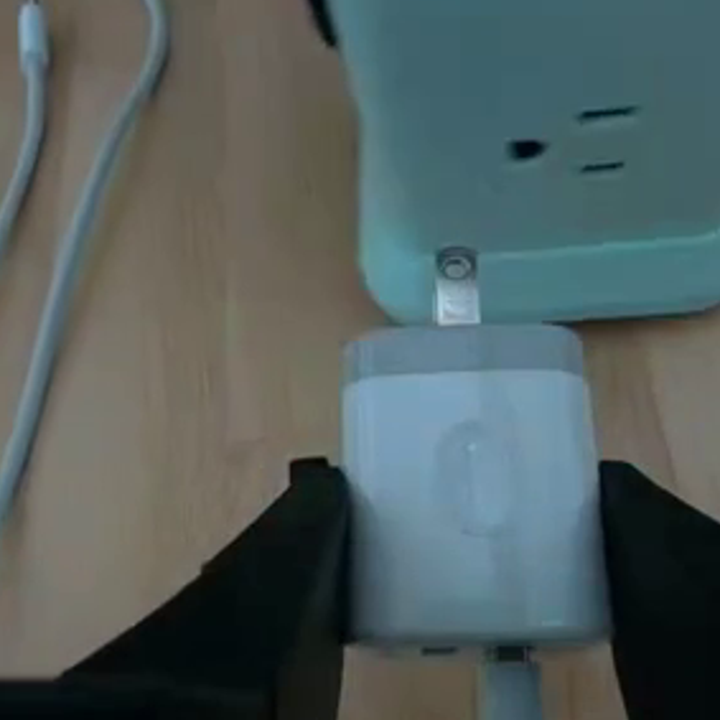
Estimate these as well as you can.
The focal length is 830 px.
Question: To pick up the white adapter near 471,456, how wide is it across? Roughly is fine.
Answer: About 3 centimeters.

